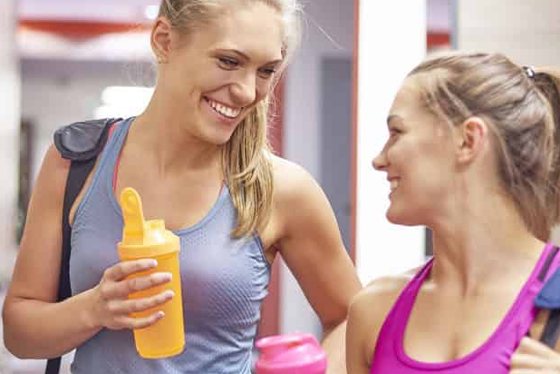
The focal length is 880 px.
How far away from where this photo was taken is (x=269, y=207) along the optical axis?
142 centimetres

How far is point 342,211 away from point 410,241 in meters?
1.68

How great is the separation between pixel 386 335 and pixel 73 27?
6740mm

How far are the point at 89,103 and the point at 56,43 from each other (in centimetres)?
131

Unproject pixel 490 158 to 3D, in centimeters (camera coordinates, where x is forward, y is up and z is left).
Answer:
(133, 4, -31)

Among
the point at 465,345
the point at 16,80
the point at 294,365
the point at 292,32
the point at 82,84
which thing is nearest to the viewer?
the point at 294,365

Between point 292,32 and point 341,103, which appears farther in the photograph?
point 341,103

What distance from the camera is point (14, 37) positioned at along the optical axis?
159 inches

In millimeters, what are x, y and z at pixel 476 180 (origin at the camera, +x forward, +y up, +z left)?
(1330, 10, -290)

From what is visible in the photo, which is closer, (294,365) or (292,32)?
(294,365)

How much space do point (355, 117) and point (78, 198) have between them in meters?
2.36

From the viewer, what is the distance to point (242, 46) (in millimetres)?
1350

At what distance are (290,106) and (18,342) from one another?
12.5ft

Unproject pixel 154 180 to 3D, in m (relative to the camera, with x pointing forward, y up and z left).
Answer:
(1.42, 0.01, 0.20)

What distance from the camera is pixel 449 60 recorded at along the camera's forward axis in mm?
1378

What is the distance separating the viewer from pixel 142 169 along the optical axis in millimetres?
1433

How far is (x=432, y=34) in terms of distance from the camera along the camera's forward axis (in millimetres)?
3592

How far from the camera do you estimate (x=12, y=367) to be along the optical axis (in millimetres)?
4875

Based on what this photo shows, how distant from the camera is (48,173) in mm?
1430

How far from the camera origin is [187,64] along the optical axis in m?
1.39

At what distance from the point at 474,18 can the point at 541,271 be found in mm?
2010

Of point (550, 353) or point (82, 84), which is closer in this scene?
point (550, 353)

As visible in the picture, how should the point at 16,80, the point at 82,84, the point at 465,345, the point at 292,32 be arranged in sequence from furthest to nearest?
1. the point at 82,84
2. the point at 16,80
3. the point at 292,32
4. the point at 465,345
